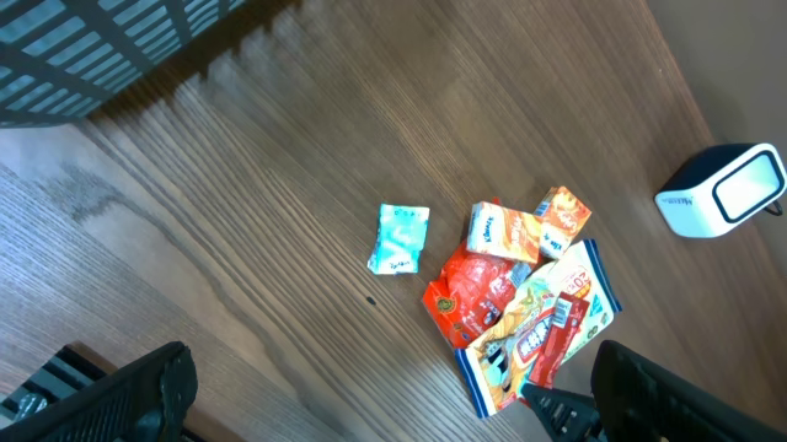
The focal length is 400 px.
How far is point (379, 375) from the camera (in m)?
0.446
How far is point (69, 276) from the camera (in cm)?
34.0
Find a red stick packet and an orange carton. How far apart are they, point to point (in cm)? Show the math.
Red stick packet: at (572, 306), depth ~ 47.5 cm
Orange carton: at (563, 213), depth ~ 46.8 cm
Difference in the image plane ~ 11.2 cm
Depth difference = 47.5 - 46.8 = 0.7 cm
Total distance = sqrt(difference in the image plane**2 + depth difference**2) = sqrt(11.2**2 + 0.7**2) = 11.2 cm
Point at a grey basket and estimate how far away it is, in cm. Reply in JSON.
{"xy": [80, 44], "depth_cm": 20.3}
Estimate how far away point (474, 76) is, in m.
0.442
